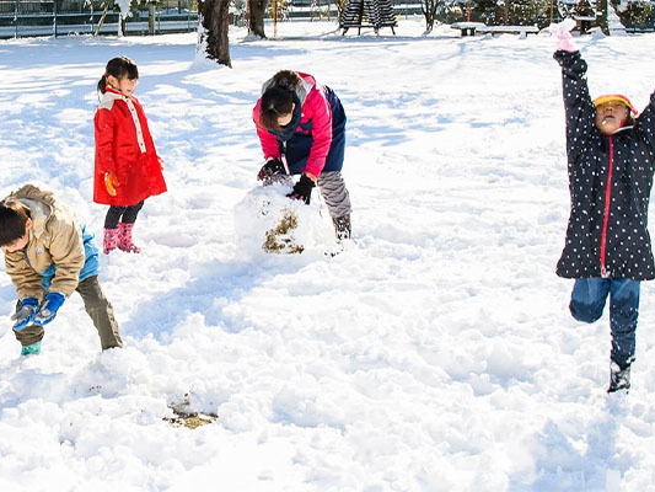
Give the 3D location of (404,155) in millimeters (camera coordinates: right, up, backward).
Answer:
(881, 1028, -8902)

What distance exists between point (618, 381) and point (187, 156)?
5.94 m

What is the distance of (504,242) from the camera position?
5723 mm

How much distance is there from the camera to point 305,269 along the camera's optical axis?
5229 mm

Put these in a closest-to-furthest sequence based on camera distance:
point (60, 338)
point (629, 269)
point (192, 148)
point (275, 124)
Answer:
point (629, 269) < point (60, 338) < point (275, 124) < point (192, 148)

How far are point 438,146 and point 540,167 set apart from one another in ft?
5.23

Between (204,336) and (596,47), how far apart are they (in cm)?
1986

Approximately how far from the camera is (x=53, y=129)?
30.7 feet

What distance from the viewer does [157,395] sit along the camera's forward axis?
359 centimetres

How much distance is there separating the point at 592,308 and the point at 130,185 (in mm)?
3244

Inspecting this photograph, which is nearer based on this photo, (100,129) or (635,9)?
(100,129)

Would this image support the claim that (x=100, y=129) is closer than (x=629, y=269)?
No

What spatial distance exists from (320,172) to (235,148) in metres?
3.72

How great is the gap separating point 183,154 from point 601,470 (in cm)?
644

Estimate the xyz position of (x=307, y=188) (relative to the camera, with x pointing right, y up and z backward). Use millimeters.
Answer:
(-134, 390, -5346)

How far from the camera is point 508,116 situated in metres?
11.3

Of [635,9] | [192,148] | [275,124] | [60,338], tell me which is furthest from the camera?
[635,9]

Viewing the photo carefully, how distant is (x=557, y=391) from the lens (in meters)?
3.57

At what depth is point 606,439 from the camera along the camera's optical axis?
3173 millimetres

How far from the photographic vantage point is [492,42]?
23133mm

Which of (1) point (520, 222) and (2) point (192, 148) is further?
(2) point (192, 148)

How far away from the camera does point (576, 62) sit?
3406 mm

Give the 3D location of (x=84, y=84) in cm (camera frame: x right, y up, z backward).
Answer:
(-410, 272, -1325)
